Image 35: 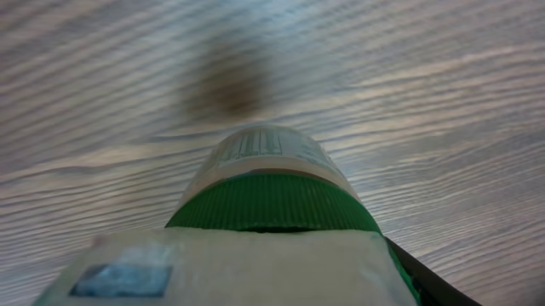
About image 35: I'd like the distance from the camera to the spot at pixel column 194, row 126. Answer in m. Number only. 0.191
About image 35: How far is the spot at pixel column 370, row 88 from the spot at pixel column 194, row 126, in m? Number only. 0.126
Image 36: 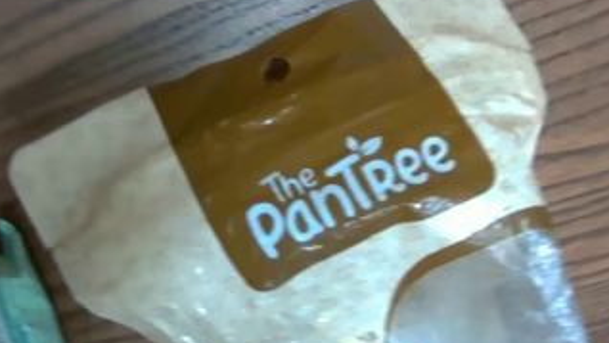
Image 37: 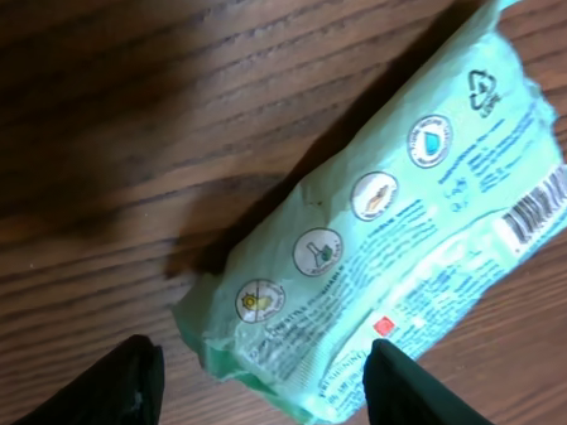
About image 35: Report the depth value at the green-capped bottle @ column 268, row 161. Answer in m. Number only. 0.087
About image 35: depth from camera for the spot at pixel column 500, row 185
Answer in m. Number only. 0.236
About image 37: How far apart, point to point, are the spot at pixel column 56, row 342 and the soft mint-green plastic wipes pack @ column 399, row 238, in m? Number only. 0.105
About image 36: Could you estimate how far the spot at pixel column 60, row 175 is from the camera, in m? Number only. 0.160
